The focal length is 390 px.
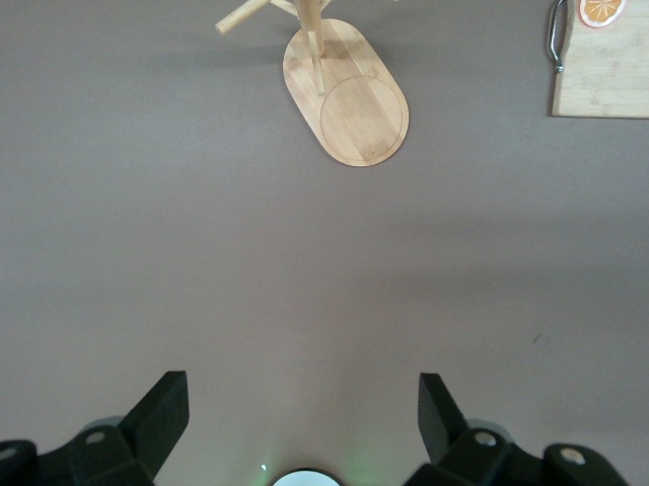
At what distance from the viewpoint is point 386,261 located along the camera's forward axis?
62.2 centimetres

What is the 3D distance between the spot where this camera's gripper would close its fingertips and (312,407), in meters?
0.552

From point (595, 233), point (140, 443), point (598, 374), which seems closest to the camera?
point (140, 443)

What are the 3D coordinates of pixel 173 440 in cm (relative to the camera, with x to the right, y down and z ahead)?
(-5.4, 6.8, 13.7)

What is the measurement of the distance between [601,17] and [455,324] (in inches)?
18.93

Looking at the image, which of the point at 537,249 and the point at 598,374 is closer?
the point at 537,249

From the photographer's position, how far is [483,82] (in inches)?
22.36

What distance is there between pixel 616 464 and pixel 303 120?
792 mm

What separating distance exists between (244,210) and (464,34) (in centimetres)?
41.0

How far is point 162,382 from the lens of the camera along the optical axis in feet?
0.458

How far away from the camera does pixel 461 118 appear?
578 millimetres

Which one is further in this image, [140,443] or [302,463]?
[302,463]

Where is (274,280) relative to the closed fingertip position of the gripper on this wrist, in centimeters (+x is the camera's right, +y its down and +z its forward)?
(-7.5, -0.8, 46.6)

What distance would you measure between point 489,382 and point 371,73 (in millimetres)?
530

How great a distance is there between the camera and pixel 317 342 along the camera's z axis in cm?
65.0

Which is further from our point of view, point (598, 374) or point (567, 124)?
point (598, 374)

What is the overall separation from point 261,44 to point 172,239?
0.323 metres

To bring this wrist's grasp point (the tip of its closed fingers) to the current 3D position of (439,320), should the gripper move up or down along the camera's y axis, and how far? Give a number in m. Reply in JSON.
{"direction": "down", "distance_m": 0.057}

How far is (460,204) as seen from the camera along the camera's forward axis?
60.3cm

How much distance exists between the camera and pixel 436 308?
25.01 inches

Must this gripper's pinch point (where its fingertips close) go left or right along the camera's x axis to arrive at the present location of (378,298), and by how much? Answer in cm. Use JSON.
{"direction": "right", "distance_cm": 9.2}

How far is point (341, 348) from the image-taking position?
65.2 cm

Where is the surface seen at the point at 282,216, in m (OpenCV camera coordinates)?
(-0.070, -0.048, 0.610)

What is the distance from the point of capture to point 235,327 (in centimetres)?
64.7

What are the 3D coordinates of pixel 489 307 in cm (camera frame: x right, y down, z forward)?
(26.1, 9.7, 63.4)

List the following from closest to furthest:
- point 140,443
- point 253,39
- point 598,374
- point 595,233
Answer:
point 140,443 < point 253,39 < point 595,233 < point 598,374

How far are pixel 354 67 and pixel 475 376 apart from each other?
527mm
